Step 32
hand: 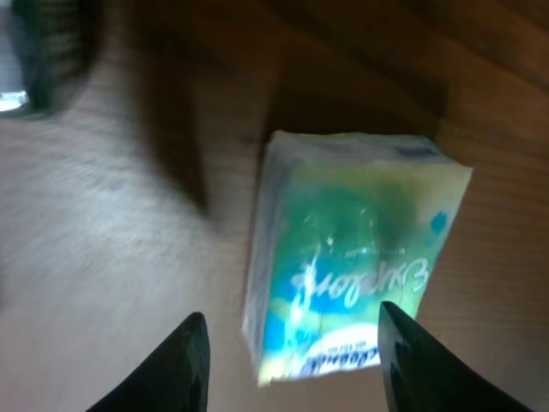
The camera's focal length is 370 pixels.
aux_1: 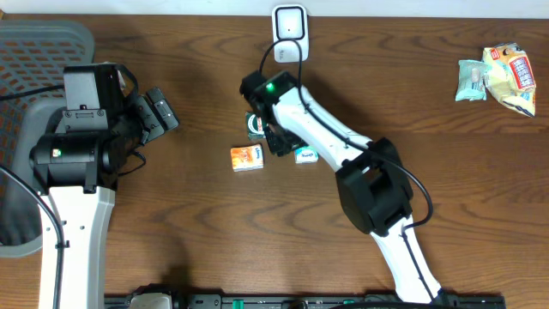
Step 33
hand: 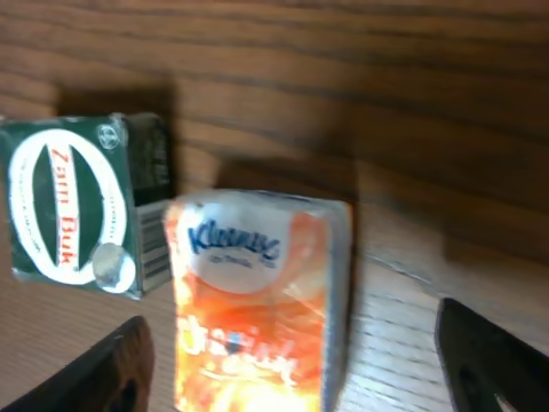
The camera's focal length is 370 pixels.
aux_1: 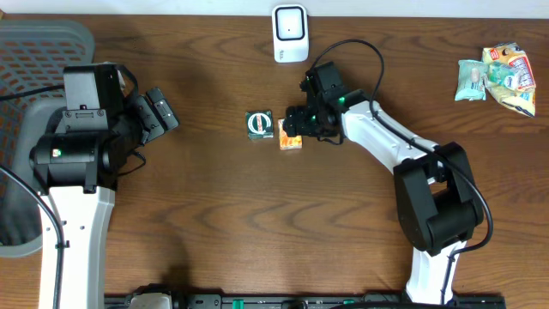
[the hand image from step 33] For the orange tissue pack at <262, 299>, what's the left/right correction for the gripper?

left by 0.5 cm

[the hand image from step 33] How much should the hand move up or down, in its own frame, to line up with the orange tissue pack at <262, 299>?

up by 0.5 cm

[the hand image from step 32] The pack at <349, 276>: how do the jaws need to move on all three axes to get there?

right by 1.7 cm; up by 1.7 cm; forward by 0.4 cm

